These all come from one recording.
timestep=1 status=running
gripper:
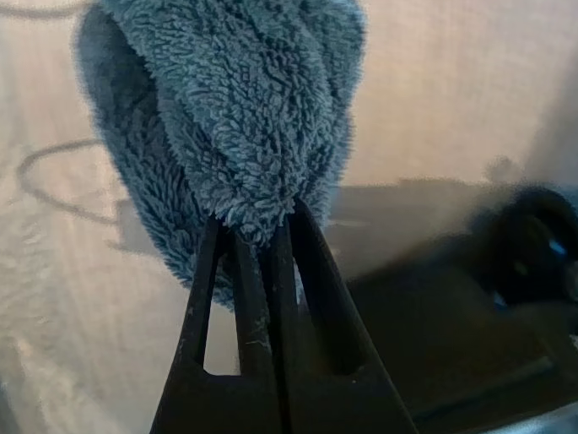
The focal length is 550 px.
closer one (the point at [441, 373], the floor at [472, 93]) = point at [441, 373]
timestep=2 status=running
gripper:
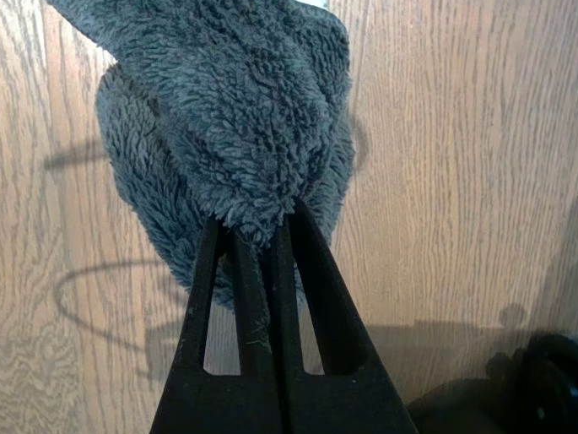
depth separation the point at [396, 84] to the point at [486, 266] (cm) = 8
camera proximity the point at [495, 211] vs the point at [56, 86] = point at [56, 86]
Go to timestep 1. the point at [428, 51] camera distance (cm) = 46
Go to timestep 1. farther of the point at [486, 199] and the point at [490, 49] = point at [486, 199]
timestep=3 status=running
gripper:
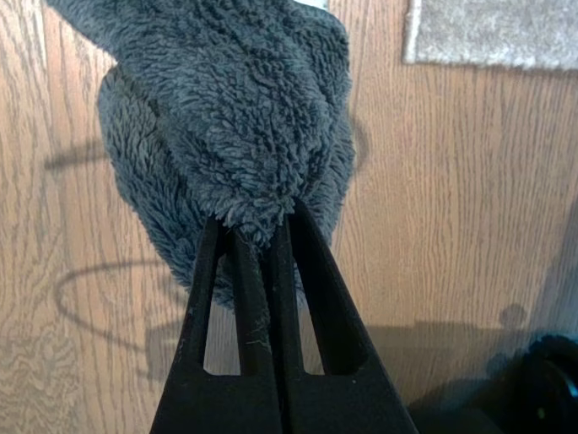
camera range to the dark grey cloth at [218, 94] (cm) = 12
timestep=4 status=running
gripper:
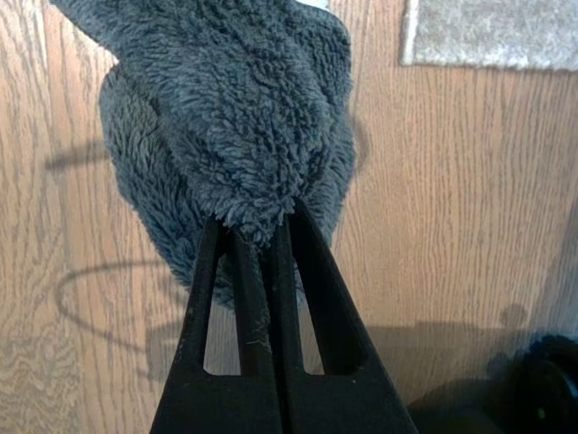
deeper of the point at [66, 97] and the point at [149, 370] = point at [149, 370]
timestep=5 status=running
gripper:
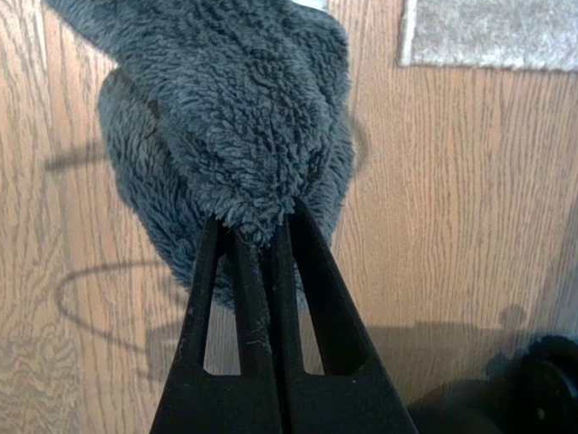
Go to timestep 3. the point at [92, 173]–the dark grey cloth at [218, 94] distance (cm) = 38
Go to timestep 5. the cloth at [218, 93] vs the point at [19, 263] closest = cloth at [218, 93]
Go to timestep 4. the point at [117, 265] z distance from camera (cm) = 50
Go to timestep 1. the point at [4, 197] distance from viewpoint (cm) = 47
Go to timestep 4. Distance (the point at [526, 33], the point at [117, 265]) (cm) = 39
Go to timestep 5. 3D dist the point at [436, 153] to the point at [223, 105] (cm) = 41
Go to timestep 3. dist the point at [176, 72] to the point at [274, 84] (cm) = 2
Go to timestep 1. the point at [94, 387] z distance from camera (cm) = 65
